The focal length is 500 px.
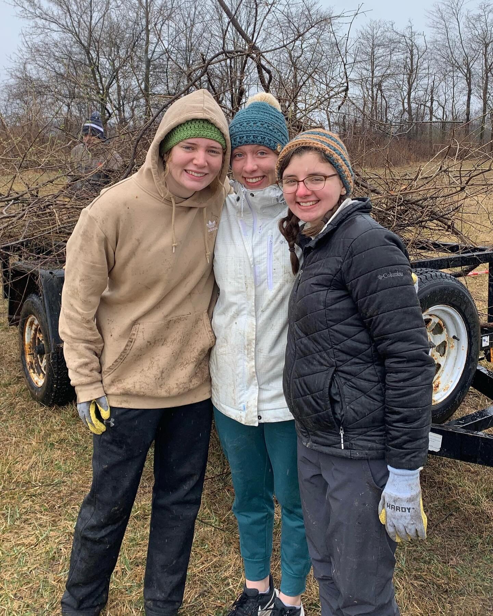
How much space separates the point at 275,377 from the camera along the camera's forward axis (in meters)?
1.86

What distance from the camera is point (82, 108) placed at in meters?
5.86

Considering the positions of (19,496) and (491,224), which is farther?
(491,224)

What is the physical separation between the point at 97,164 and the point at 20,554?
2863mm

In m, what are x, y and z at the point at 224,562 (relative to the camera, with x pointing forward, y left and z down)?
(2.44, 0.11, 1.24)

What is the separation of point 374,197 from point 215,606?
104 inches

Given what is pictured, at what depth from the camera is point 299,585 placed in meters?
1.99

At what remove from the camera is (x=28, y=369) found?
400 centimetres

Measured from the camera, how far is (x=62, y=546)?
8.30 ft

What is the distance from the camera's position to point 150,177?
1.86 meters

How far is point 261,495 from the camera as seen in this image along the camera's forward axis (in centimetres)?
204

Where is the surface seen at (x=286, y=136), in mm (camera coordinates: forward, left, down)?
(1919, -154, -658)

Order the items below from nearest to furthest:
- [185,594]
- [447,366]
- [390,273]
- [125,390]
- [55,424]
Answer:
[390,273] < [125,390] < [185,594] < [447,366] < [55,424]

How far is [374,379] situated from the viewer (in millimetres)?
1458

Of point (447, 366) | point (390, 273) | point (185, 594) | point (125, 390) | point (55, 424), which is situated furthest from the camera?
point (55, 424)

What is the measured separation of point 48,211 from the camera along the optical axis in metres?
3.53

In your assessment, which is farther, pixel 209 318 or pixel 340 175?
pixel 209 318

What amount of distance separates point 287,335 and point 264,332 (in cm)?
10

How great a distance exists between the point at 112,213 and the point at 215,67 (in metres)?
3.05

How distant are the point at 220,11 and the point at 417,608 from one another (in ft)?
24.6

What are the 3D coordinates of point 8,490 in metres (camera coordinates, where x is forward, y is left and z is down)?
(2.98, 1.41, 1.09)

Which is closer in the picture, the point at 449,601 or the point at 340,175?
the point at 340,175

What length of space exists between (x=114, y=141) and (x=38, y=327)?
5.46ft
